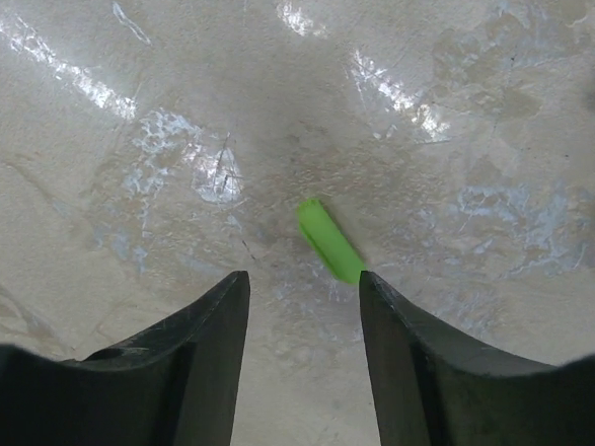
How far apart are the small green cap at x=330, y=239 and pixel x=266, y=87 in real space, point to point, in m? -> 0.067
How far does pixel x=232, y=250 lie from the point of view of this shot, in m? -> 0.181
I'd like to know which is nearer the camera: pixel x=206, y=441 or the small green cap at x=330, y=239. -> pixel x=206, y=441
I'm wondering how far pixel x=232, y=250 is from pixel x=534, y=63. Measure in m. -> 0.144
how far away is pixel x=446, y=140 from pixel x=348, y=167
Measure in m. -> 0.041
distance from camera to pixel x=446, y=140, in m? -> 0.161
